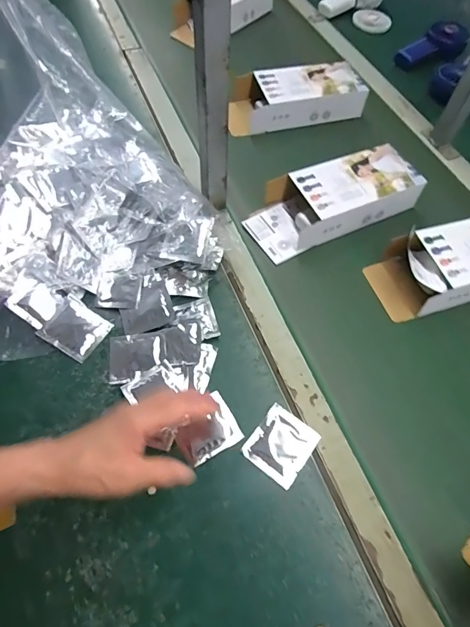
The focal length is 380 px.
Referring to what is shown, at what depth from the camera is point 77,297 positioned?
19.90 inches

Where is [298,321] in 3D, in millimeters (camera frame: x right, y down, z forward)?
(90, 12, 543)

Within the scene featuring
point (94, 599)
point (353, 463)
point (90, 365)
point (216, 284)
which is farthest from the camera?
point (216, 284)

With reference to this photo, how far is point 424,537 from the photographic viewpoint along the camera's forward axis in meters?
0.418

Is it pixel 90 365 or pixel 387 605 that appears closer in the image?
pixel 387 605

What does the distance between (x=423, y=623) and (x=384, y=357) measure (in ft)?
0.944

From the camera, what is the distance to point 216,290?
1.746 feet

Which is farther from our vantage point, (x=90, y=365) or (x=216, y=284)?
(x=216, y=284)

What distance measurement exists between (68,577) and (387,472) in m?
0.367

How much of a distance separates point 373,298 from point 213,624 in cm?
42.4

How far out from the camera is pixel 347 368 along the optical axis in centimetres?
52.8

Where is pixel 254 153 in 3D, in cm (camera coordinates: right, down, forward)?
(3.8, -31.6, 75.4)

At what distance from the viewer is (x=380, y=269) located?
56.7 cm

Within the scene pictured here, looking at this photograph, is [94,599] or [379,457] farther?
[379,457]

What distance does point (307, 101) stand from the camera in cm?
69.1

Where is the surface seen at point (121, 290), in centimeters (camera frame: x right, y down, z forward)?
(-15.5, -3.1, 52.2)

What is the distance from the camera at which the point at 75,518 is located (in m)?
0.395

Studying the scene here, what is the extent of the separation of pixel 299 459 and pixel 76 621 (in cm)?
26.1

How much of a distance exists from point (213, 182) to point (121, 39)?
55.4 cm

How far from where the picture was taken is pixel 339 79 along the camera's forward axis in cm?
71.3

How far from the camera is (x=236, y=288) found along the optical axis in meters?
0.535

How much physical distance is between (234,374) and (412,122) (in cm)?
60.1

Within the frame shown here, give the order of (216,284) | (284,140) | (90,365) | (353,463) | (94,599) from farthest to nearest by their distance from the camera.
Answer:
1. (284,140)
2. (216,284)
3. (90,365)
4. (353,463)
5. (94,599)
